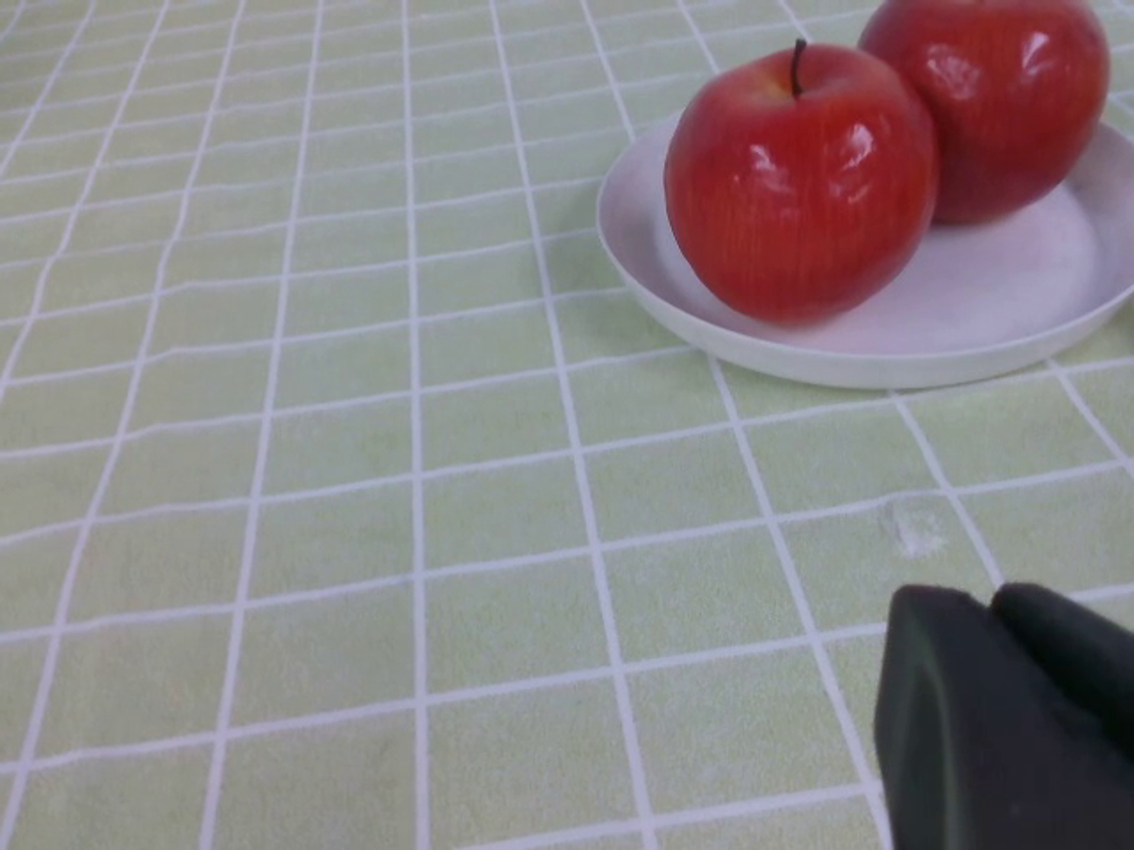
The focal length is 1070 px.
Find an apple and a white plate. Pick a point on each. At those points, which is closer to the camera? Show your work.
Apple: pixel (801, 158), depth ≈ 29.9 cm
White plate: pixel (989, 300), depth ≈ 35.1 cm
Depths: 29.9 < 35.1
Closer: apple
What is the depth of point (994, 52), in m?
0.329
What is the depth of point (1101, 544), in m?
0.277
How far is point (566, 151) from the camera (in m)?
0.464
